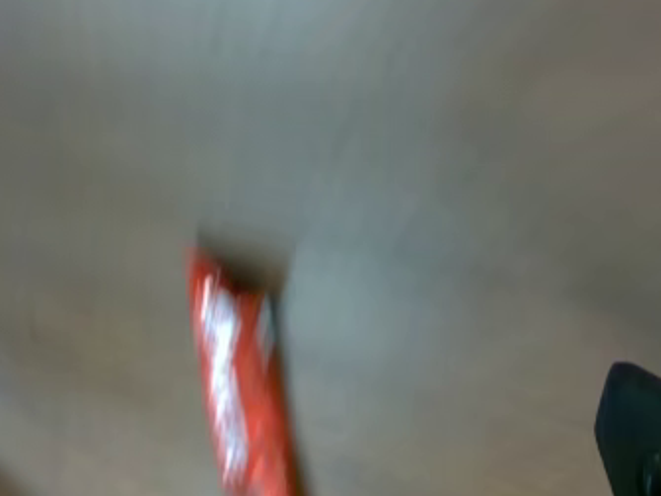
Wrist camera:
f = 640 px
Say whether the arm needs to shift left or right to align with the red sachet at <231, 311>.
It's left for the red sachet at <231, 311>.
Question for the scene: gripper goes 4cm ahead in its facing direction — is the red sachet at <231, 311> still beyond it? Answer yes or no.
yes
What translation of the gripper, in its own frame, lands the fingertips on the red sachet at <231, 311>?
The gripper should go 1.9cm left, 5.6cm down and 9.1cm forward.
